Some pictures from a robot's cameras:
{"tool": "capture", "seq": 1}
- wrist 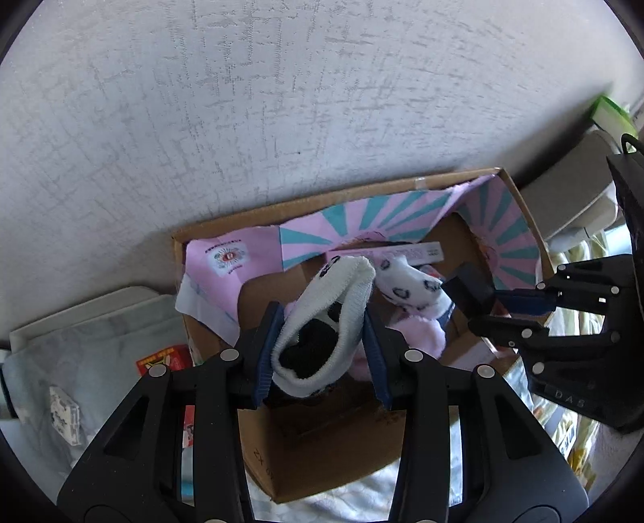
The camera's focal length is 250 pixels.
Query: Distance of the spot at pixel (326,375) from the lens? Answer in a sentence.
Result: The depth is 0.092 m.
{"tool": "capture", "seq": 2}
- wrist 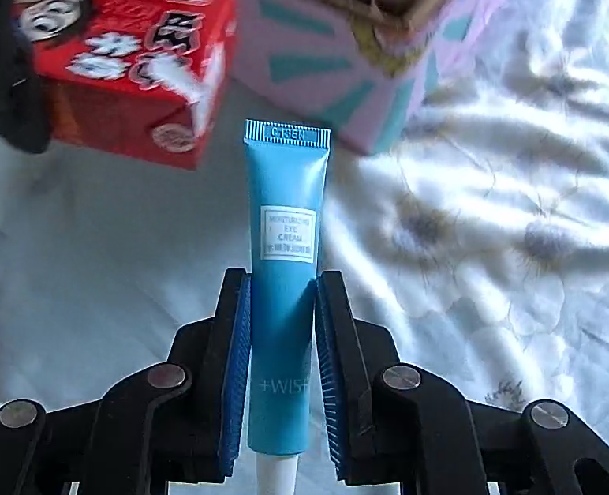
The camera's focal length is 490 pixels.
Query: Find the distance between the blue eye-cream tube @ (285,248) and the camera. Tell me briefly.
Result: Depth: 0.119 m.
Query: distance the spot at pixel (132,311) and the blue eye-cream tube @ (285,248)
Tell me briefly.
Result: Just about 0.162 m.
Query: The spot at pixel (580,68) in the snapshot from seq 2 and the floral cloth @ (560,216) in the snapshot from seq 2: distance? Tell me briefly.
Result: Around 0.123 m, point to point.
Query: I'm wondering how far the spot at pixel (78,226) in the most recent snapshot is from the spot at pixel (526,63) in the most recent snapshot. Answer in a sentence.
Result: They're about 0.312 m apart.
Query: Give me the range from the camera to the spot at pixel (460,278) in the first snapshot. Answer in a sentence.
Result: It's 0.163 m away.
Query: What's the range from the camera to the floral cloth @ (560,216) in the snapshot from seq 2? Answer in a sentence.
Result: The floral cloth @ (560,216) in the snapshot from seq 2 sits about 0.258 m away.
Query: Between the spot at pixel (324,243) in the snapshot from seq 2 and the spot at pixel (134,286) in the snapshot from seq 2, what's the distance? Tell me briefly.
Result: ~0.107 m
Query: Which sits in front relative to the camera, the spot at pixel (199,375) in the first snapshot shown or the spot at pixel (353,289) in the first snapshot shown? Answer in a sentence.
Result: The spot at pixel (199,375) in the first snapshot shown is closer to the camera.
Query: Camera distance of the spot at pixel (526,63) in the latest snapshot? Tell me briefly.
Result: 0.294 m, roughly.
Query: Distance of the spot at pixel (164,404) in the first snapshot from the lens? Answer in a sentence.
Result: Its depth is about 0.048 m.
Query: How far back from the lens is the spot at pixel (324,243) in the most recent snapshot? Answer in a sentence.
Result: The camera is 0.262 m from the spot at pixel (324,243) in the most recent snapshot.
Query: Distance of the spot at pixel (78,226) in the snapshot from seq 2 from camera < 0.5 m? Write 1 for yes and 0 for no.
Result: 1
